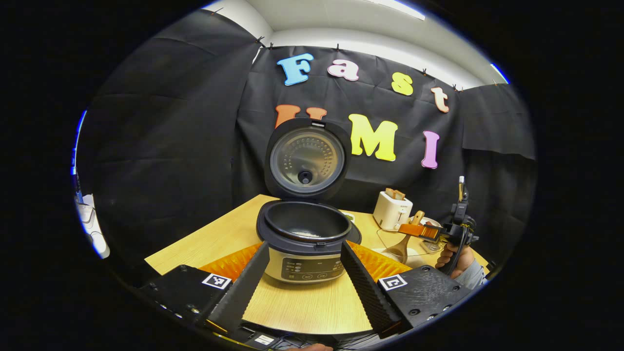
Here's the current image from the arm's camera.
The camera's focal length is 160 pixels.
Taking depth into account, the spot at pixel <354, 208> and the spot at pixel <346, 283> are 71 cm apart.
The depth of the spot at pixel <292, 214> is 39 cm.
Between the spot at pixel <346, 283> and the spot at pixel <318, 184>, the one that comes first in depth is the spot at pixel <346, 283>.
